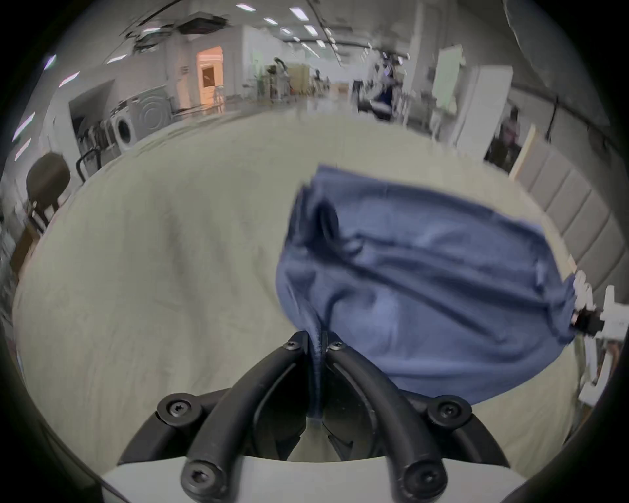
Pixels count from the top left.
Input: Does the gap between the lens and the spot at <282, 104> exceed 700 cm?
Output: no
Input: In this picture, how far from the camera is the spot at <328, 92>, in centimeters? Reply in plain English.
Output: The distance from the camera to the spot at <328, 92> is 464.6 cm.
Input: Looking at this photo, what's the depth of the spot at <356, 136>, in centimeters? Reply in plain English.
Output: The camera is separated from the spot at <356, 136> by 36.9 cm.
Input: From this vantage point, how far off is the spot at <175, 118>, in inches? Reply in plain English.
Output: From the lens, the spot at <175, 118> is about 113.6 in away.
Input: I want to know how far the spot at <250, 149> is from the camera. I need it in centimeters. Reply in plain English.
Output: The spot at <250, 149> is at a depth of 26.6 cm.
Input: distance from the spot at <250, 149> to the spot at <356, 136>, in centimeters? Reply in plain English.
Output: A string stretched from the spot at <250, 149> to the spot at <356, 136> would measure 24.7 cm.
